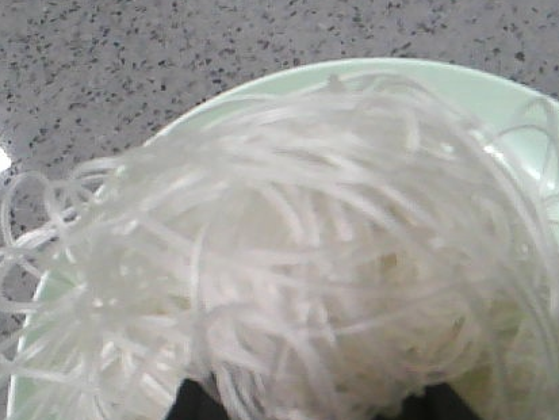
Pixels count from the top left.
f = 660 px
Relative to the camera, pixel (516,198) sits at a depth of 0.143 m.
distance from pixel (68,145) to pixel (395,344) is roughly 0.163 m
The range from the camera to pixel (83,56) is 0.245 m.
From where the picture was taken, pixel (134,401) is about 0.134 m away.
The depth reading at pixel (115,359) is 0.139 m.
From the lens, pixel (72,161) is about 0.228 m away.
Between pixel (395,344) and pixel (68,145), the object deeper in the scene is pixel (68,145).
